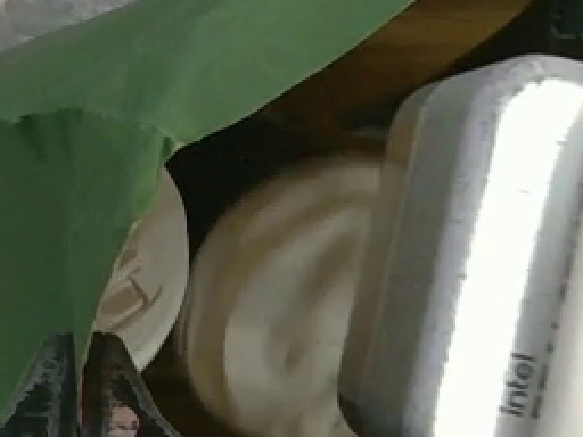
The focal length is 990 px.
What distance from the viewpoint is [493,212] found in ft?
0.313

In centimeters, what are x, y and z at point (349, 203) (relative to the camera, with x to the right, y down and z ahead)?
(1.4, -0.4, 27.2)

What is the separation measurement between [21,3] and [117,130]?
0.949ft

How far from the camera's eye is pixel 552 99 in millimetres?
96

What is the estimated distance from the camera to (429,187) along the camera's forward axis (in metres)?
0.101

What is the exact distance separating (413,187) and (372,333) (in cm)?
1.6

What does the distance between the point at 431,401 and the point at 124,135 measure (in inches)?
2.00

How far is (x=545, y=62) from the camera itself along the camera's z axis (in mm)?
98

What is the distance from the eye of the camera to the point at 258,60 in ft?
0.432

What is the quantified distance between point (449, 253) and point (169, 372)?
0.188 meters

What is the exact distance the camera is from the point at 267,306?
268mm

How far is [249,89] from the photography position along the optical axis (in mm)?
129

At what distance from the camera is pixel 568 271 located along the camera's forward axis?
0.097 meters

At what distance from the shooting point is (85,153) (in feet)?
0.422

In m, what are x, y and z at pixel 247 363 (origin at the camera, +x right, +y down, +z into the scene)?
(-0.013, 0.039, 0.265)

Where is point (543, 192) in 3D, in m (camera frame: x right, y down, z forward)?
(0.022, -0.002, 0.096)
